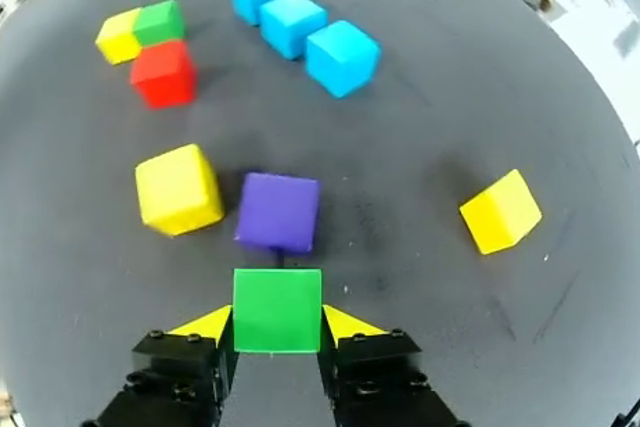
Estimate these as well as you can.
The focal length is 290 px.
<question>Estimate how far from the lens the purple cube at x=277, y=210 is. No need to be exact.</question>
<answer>Approx. 12 centimeters</answer>
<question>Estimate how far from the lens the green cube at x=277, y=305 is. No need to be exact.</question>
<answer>Approx. 9 centimeters</answer>
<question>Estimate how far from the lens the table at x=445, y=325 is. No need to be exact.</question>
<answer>Approx. 13 centimeters</answer>
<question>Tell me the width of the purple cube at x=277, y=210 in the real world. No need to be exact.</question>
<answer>Approx. 3 centimeters</answer>
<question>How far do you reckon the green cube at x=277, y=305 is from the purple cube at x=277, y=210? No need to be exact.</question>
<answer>Approx. 4 centimeters</answer>
